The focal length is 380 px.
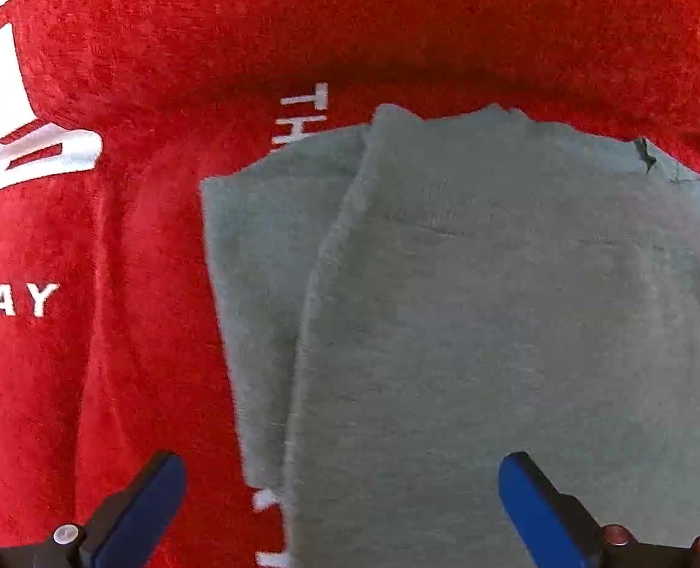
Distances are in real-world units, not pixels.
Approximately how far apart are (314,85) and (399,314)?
0.553 feet

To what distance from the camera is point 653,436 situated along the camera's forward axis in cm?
15.1

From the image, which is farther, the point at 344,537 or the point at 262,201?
the point at 262,201

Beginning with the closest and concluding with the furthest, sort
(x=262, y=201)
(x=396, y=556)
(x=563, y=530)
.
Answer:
1. (x=563, y=530)
2. (x=396, y=556)
3. (x=262, y=201)

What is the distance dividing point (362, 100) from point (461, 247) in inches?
4.71

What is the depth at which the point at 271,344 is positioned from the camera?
0.557 ft

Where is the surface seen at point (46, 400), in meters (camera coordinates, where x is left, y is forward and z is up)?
(0.192, 0.173, -0.065)

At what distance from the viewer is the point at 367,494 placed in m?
0.145

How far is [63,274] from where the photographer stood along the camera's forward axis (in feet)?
0.661

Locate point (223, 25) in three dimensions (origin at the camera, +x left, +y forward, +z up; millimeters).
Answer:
(67, 166, 148)

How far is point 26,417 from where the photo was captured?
0.550 feet

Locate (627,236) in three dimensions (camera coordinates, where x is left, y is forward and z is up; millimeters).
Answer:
(-178, 195, 38)

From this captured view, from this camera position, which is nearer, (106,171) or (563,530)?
(563,530)

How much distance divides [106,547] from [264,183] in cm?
18.7

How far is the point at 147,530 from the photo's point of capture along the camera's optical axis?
0.067 m

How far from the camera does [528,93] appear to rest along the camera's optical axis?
224mm

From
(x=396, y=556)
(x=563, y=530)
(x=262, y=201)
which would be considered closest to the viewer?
(x=563, y=530)

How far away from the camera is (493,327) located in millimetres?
173

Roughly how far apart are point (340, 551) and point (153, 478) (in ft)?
0.330

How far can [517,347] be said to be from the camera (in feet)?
0.557

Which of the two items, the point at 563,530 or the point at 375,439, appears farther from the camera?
the point at 375,439

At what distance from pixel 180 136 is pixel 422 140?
6.26 inches

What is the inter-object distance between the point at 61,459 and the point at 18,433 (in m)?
0.048
